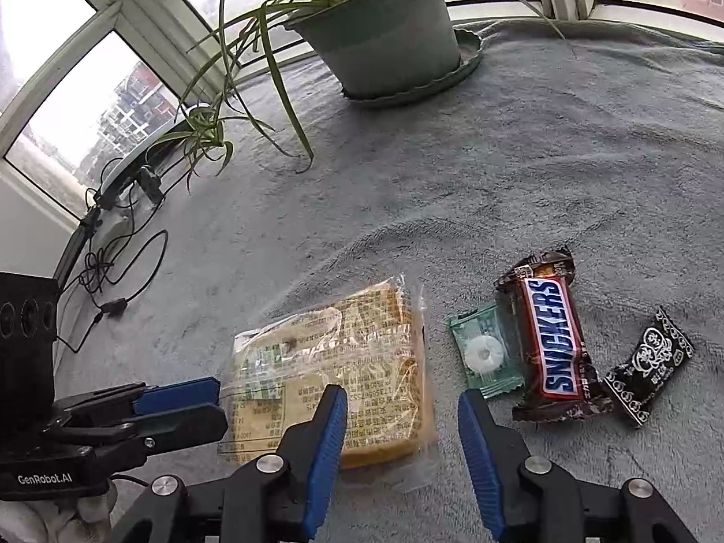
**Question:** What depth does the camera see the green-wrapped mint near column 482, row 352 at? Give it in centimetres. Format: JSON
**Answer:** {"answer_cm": 15.9}

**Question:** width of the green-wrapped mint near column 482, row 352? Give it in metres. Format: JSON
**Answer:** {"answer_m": 0.022}

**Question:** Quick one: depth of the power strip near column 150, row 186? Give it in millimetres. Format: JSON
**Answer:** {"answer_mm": 430}

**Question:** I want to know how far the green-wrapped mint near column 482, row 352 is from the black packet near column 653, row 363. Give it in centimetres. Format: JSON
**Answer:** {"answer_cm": 7.8}

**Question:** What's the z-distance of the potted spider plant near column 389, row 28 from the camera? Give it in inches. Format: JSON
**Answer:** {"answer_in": 8.5}

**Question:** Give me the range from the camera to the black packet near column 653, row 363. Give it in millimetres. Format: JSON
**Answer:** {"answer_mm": 118}

